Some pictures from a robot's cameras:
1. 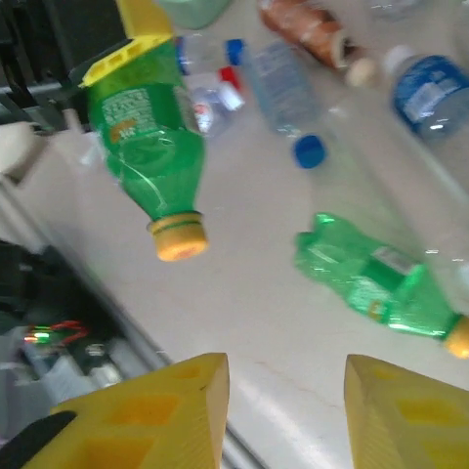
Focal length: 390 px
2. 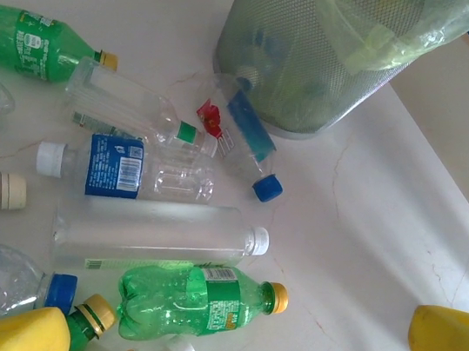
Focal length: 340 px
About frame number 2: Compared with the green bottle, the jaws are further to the right in the image.
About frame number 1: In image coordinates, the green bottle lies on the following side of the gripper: left.
